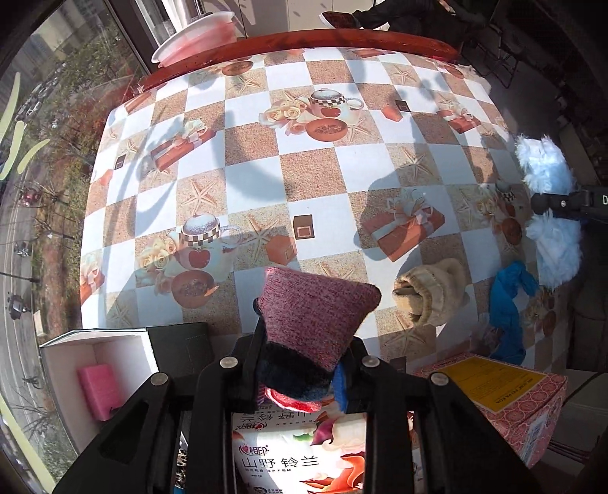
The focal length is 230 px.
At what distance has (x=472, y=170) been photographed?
240 millimetres

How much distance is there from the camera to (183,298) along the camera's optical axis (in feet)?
0.735

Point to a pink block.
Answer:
(101, 391)

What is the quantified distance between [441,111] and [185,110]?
0.394 meters

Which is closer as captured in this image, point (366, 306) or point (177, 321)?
point (366, 306)

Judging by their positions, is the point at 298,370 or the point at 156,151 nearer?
the point at 298,370

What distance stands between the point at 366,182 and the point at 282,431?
25.3 cm

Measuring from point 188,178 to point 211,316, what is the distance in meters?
0.164

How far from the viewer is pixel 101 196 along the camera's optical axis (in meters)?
0.251

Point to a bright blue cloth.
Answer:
(509, 308)

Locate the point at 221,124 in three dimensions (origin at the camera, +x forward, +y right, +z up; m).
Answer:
(0.262, -0.102, 0.180)

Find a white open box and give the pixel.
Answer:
(99,360)

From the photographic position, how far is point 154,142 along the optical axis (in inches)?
10.32

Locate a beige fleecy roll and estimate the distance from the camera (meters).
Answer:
[433, 296], 0.163 meters

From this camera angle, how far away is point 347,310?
0.085 meters

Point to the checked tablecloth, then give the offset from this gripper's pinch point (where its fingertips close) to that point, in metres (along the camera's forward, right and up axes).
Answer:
[334, 167], offset (0.114, 0.041, 0.137)

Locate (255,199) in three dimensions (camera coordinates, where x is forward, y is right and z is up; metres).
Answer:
(0.241, -0.045, 0.064)

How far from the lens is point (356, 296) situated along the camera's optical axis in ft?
0.290

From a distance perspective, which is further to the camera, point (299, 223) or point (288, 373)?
point (299, 223)

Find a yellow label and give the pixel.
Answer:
[494, 391]

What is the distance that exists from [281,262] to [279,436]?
0.158 metres

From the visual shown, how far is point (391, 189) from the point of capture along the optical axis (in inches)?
9.37

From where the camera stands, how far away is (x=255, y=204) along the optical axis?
24.0cm
